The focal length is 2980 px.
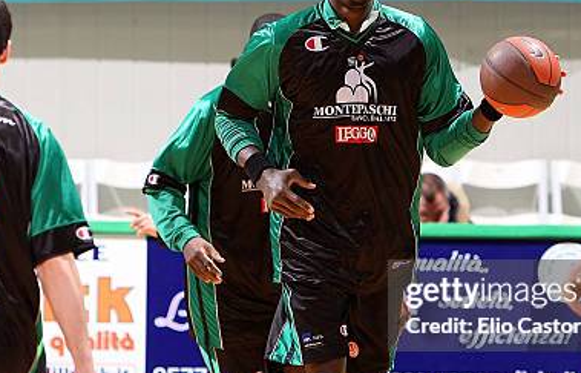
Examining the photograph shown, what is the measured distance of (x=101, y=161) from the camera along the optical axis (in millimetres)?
27057

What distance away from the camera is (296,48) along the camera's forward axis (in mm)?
12590

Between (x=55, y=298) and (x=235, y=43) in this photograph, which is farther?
(x=235, y=43)

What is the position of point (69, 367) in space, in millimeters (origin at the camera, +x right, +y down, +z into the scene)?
(-1455, 1193, 19671)

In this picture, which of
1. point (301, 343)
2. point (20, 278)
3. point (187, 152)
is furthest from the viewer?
point (187, 152)

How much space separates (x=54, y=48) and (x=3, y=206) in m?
19.5

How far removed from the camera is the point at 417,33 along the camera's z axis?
12.8 meters

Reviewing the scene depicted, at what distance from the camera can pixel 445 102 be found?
12.9m

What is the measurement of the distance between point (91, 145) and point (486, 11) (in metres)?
3.96

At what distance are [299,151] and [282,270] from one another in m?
0.51

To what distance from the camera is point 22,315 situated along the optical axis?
9.03 meters

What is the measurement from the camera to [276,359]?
1289cm

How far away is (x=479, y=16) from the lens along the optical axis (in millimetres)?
28222

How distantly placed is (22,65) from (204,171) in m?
14.0

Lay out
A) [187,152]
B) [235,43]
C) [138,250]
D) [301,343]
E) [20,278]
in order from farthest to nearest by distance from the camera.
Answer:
[235,43]
[138,250]
[187,152]
[301,343]
[20,278]

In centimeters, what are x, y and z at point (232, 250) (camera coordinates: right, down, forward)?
(-28, 31, 1448)

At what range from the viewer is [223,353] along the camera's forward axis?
571 inches

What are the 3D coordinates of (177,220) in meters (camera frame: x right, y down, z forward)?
(-0.53, 0.16, 14.01)

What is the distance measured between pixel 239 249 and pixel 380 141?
2187 mm

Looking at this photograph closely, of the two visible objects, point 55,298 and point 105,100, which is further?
point 105,100

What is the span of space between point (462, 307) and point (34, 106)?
9735mm

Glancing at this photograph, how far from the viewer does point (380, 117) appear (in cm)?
1243

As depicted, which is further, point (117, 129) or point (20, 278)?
point (117, 129)
